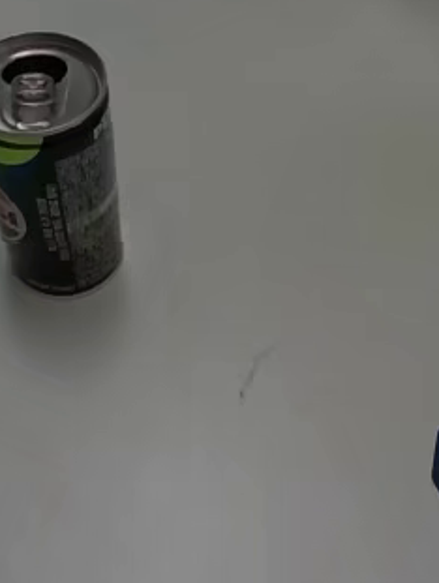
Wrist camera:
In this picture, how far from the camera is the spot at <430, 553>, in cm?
Close to 26.9 cm.
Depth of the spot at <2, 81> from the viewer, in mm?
241 mm or so.
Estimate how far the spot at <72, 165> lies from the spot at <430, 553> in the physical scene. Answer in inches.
Close to 7.2 in.
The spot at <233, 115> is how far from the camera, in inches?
Somewhere near 14.9 in.
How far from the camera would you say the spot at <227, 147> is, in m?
Its depth is about 0.364 m.
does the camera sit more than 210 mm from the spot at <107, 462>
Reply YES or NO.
YES.
